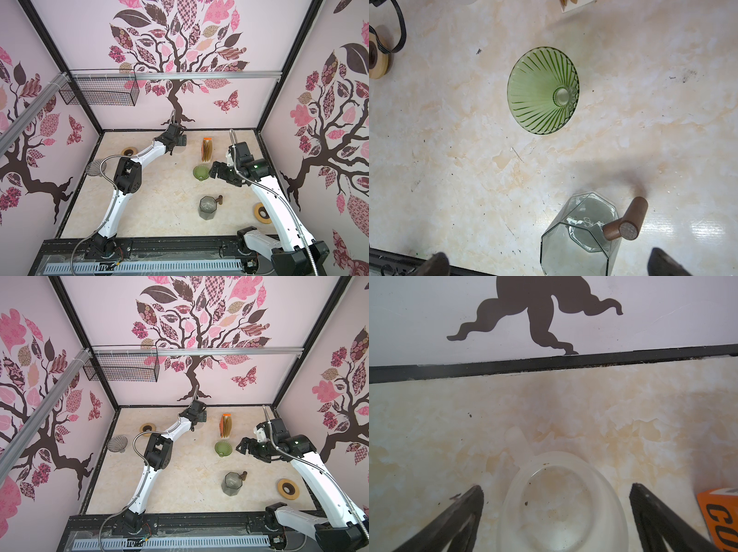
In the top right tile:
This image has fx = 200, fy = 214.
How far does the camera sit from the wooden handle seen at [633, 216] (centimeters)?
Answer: 21 centimeters.
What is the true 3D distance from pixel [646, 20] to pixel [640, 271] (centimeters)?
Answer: 32 centimeters.
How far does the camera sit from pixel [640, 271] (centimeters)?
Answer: 29 centimeters.
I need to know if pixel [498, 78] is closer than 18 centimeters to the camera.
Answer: No.
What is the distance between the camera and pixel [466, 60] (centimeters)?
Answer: 39 centimeters.
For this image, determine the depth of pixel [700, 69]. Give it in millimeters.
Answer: 246 millimeters.
